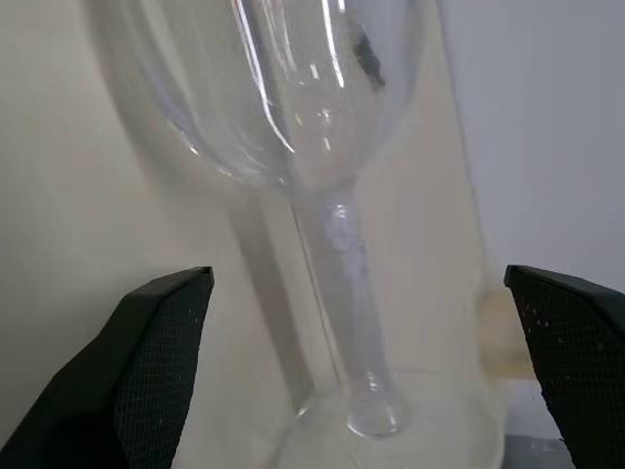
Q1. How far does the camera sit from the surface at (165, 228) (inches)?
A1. 4.3

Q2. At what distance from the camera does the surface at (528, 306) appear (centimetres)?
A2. 9.3

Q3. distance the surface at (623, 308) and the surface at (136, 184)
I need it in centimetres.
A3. 10.1

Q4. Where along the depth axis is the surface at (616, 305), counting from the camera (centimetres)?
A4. 7.2

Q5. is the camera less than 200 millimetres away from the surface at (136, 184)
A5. yes

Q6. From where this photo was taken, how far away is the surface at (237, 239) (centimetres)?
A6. 12.9

